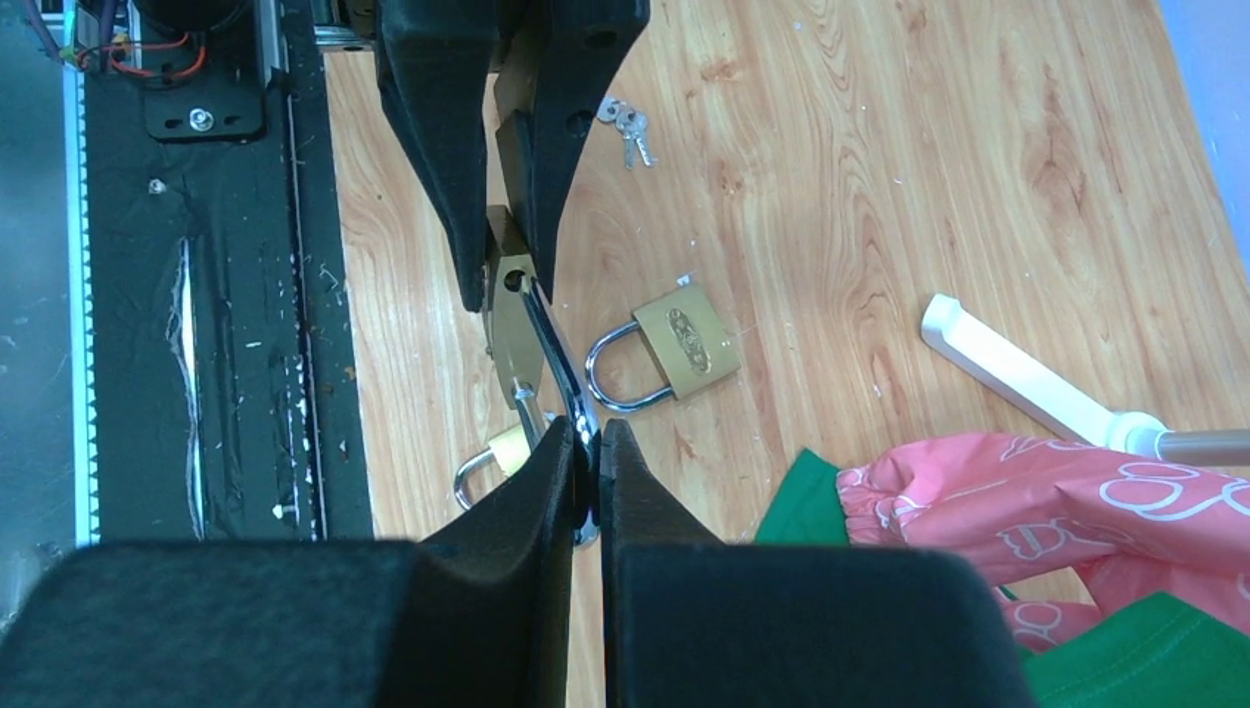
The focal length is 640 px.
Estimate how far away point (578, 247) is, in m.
0.439
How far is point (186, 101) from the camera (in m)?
0.406
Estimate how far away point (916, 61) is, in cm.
50.8
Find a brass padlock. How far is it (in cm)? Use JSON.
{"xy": [692, 350], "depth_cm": 42.1}
